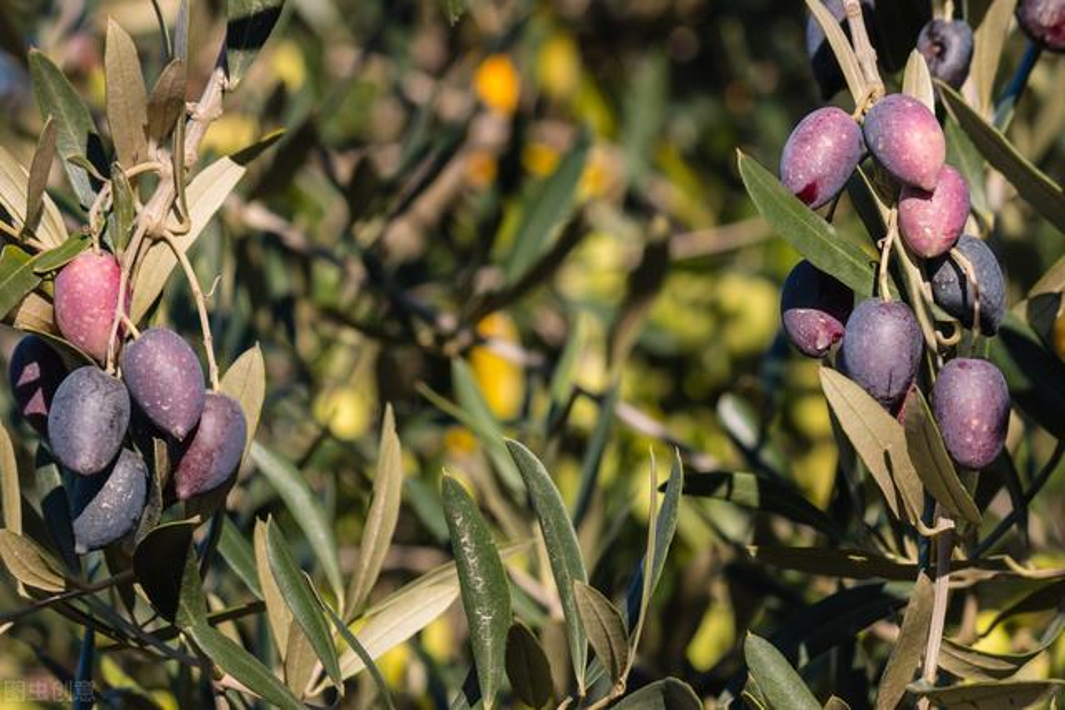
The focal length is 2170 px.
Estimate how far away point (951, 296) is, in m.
0.426
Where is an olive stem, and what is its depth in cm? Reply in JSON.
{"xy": [170, 187], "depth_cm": 44.2}
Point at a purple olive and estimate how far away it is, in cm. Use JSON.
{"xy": [165, 379], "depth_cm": 41.7}
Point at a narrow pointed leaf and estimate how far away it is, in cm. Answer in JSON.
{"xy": [556, 546], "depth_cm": 44.7}
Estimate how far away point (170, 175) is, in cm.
44.4
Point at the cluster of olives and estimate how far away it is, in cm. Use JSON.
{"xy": [924, 236], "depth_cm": 41.5}
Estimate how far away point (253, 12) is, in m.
0.474
